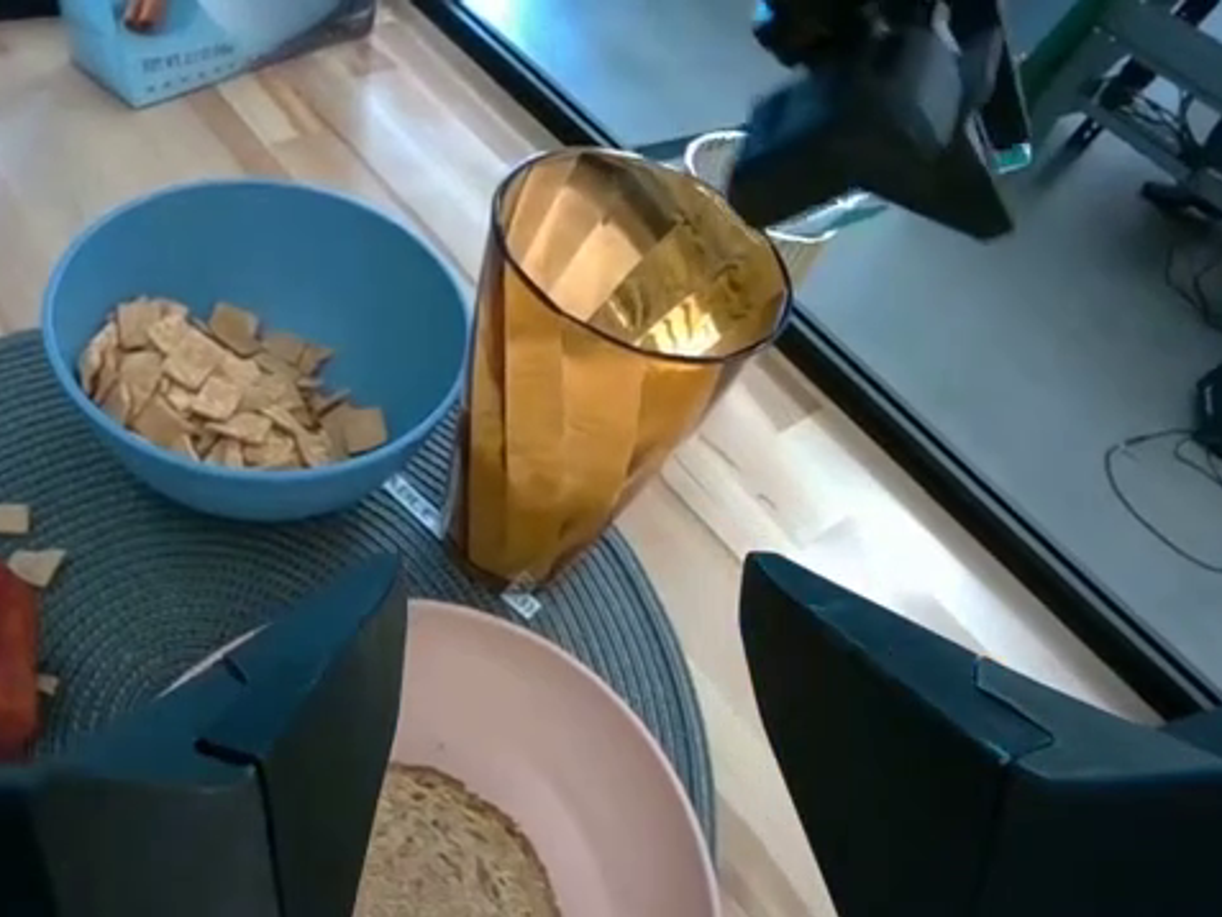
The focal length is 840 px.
<question>Ignore everything else; how wide is the amber tumbler (cm)? No need to be exact.</question>
<answer>About 7 cm across.</answer>
<question>hey which is further back, the amber tumbler or the small blue bowl</question>
<answer>That would be the small blue bowl.</answer>
<question>Guess how far the toast is from the lens. Give it in cm. No need to be exact.</question>
<answer>About 27 cm from the camera.</answer>
<question>How long does the amber tumbler measure from end to end (cm)? No need to be exact.</question>
<answer>13 cm or so.</answer>
